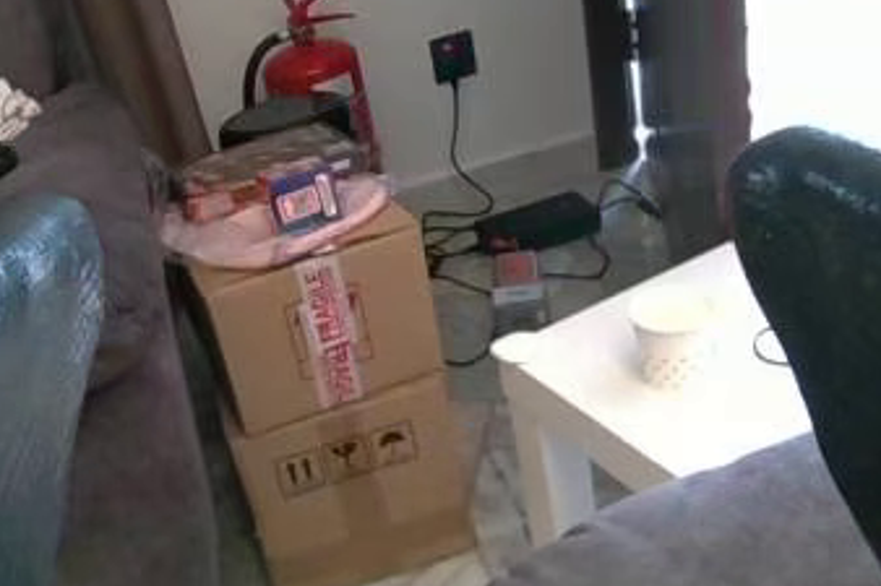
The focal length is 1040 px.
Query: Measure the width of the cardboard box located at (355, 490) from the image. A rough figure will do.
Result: I'd say 238 millimeters.
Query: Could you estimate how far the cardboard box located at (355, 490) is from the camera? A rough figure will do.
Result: It's roughly 1140 millimeters from the lens.
